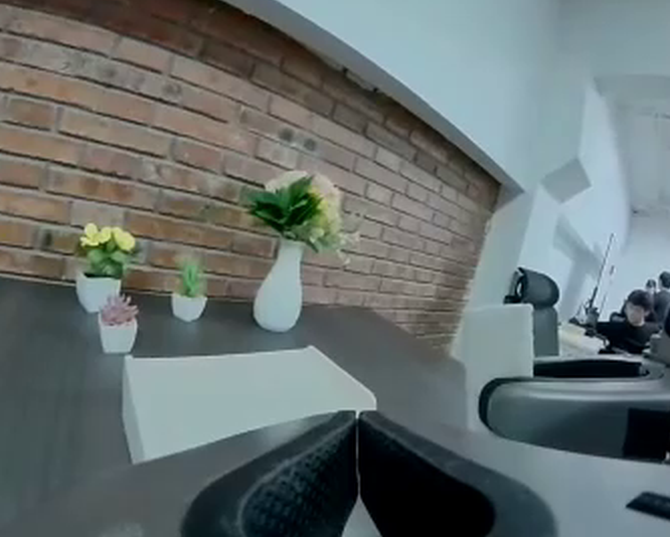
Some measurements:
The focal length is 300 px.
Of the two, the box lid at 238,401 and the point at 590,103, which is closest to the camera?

the box lid at 238,401

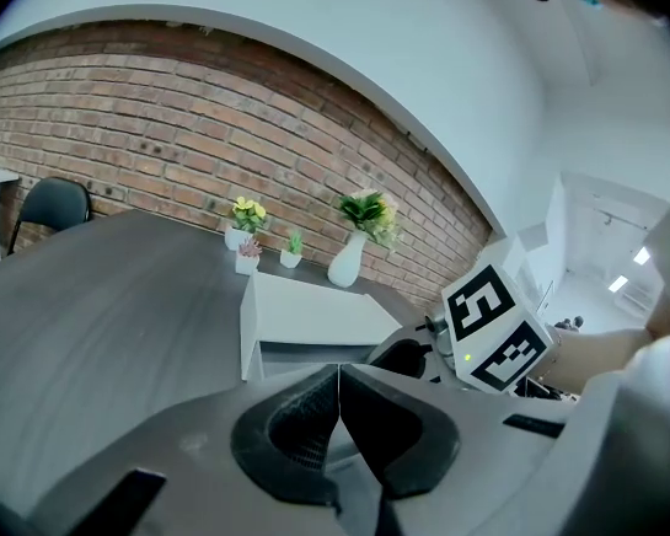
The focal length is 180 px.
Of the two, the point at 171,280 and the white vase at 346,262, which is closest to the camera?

the point at 171,280

